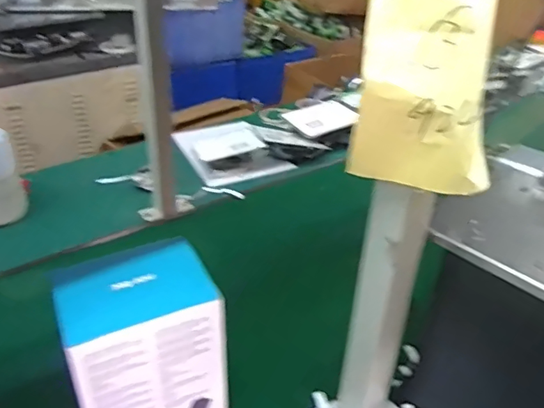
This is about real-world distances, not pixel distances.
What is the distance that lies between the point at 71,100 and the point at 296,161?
1214 mm

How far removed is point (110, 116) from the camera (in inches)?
84.23

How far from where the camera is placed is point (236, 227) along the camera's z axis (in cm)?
120.6

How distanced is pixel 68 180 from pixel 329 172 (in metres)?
0.607

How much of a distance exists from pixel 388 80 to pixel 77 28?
6.455 feet

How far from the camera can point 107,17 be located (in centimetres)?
207.6

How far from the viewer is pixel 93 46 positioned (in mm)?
2025

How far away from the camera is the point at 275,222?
1224mm

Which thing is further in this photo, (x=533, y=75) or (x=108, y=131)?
(x=108, y=131)

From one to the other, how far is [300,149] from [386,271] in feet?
2.411

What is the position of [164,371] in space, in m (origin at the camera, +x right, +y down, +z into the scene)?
(-0.111, 0.170, 0.519)

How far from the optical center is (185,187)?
1269 mm

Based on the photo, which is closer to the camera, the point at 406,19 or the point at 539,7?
the point at 406,19

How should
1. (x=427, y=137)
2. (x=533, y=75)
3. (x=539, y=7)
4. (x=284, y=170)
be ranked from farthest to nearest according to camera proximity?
(x=539, y=7) > (x=533, y=75) > (x=284, y=170) > (x=427, y=137)

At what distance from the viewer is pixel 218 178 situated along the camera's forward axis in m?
1.183

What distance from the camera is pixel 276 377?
1222mm

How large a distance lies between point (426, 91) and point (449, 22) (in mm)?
47

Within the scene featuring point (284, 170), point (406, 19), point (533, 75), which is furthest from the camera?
point (533, 75)

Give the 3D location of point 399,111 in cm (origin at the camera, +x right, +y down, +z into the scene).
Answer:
(9.2, -6.8, 37.8)

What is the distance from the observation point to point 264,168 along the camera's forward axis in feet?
3.984

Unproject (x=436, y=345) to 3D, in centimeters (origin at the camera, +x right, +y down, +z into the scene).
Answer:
(22.3, 19.2, 72.1)

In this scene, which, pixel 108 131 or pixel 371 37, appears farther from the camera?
pixel 108 131

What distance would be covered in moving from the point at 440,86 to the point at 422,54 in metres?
0.027
